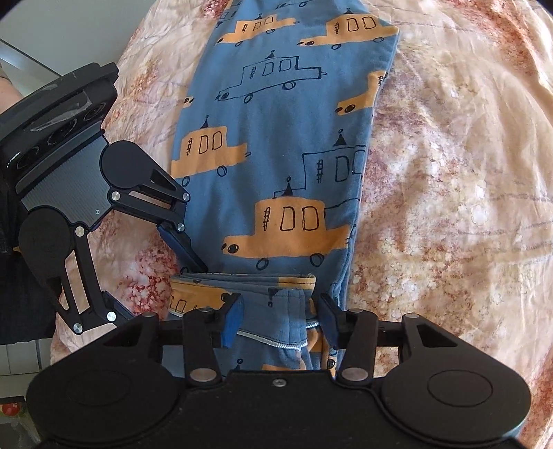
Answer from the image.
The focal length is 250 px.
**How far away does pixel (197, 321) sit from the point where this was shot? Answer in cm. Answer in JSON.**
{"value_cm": 8.7}

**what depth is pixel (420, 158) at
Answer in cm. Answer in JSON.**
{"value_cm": 15.3}

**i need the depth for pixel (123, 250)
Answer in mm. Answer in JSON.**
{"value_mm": 247}

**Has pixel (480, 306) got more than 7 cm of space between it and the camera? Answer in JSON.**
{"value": true}

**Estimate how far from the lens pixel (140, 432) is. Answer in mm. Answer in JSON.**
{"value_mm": 32}

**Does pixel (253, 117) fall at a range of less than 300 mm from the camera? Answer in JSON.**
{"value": true}

